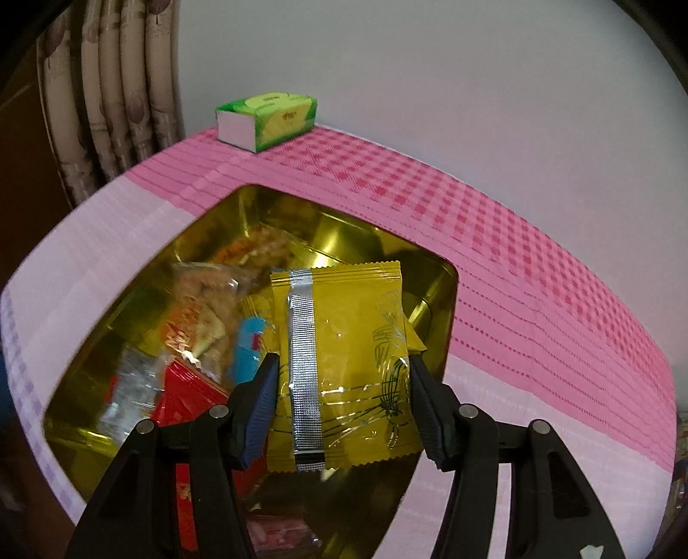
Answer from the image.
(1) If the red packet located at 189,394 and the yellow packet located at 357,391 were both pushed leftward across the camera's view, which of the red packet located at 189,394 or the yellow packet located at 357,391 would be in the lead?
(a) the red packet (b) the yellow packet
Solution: a
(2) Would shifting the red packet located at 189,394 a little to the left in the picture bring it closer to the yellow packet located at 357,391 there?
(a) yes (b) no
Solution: b
